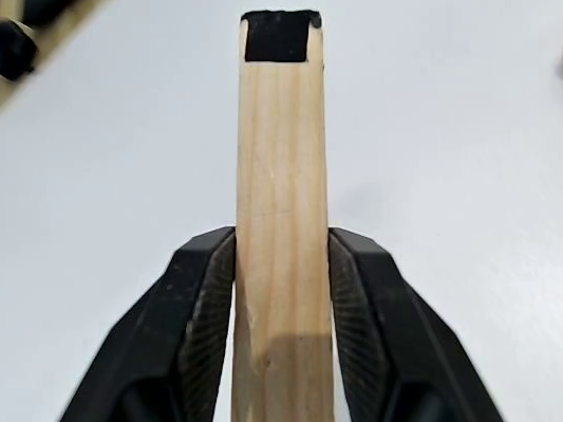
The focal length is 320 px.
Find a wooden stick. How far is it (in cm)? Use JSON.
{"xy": [281, 399], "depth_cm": 8.4}
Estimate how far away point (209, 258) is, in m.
0.075
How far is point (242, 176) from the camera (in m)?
0.100
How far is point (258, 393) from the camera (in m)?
0.085
